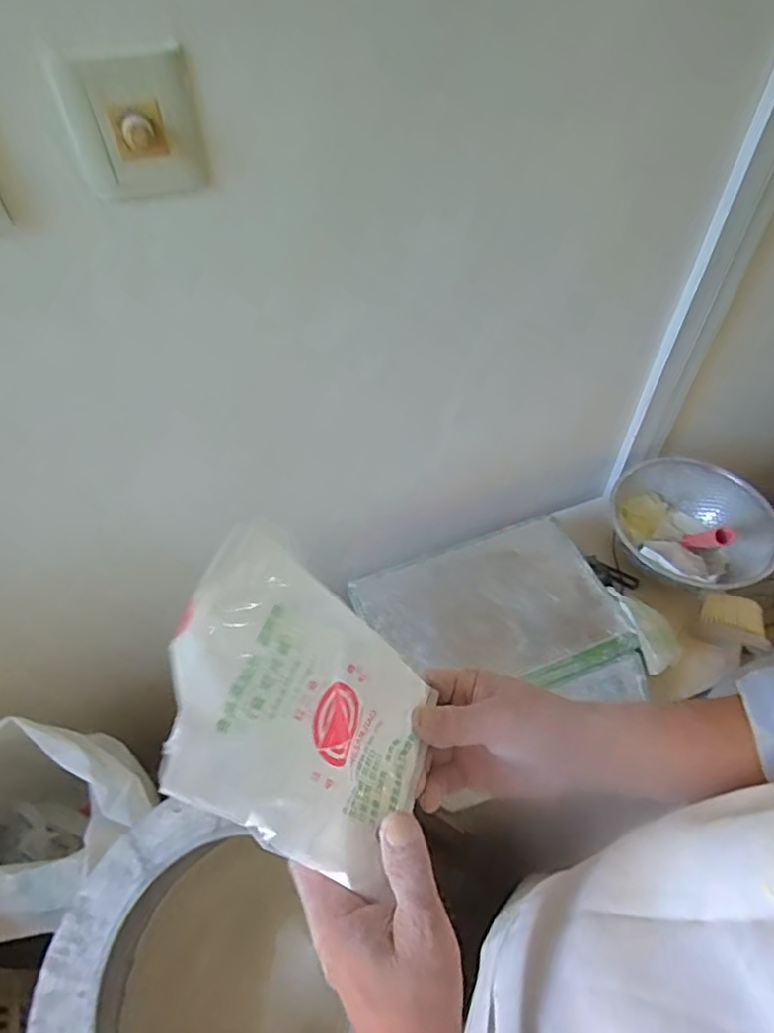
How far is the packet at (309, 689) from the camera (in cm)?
30.0
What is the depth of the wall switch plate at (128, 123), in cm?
42.0
